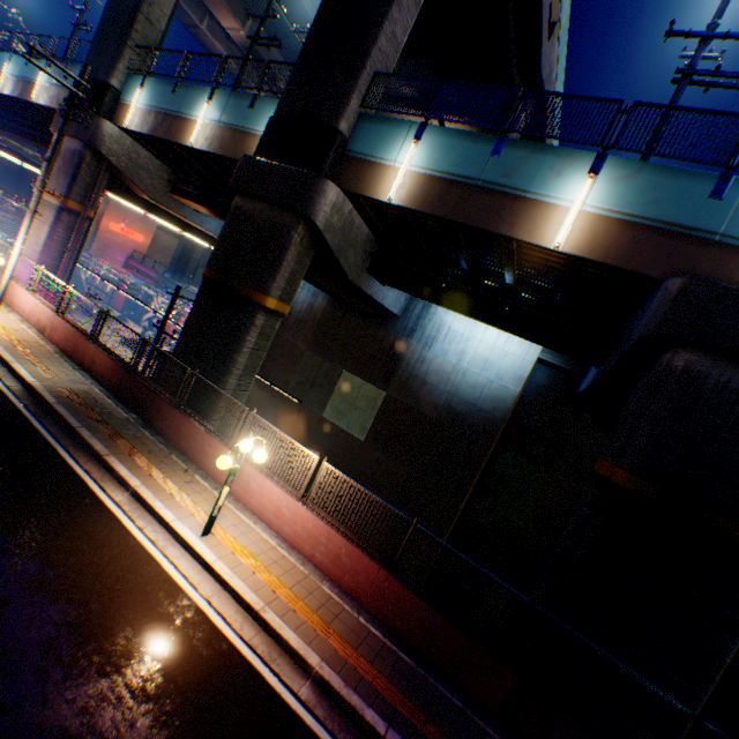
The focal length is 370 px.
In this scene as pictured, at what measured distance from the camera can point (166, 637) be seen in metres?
5.73

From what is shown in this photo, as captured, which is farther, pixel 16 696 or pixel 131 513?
pixel 131 513

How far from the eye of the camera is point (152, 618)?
593 centimetres

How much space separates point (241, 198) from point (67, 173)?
11.8 meters

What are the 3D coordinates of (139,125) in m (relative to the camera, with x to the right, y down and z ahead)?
(-10.73, -11.38, 17.22)

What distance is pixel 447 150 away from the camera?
10.8m

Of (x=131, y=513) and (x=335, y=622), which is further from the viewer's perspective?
(x=131, y=513)

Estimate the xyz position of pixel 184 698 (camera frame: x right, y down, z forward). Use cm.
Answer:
(-254, 450, 507)

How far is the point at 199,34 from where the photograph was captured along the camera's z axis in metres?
32.7

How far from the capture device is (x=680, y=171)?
8.45 metres

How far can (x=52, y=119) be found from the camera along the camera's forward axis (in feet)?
80.4

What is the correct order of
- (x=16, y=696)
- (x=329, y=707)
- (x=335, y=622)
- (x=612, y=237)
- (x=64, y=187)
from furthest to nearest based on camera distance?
(x=64, y=187), (x=612, y=237), (x=335, y=622), (x=329, y=707), (x=16, y=696)

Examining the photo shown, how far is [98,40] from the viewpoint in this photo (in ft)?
59.7

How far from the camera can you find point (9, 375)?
10.8m

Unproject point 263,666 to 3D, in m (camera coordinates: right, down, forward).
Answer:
(-1.71, 4.82, 5.99)

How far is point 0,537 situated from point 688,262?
14.3 metres

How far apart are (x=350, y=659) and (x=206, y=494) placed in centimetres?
507

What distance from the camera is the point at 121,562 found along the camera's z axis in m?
6.63

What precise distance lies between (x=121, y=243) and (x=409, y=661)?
191 feet

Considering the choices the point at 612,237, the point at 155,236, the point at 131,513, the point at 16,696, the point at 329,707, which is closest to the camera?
the point at 16,696

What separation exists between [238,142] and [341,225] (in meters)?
5.85

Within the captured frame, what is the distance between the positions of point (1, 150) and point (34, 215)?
3797cm

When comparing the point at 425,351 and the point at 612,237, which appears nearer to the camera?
the point at 612,237
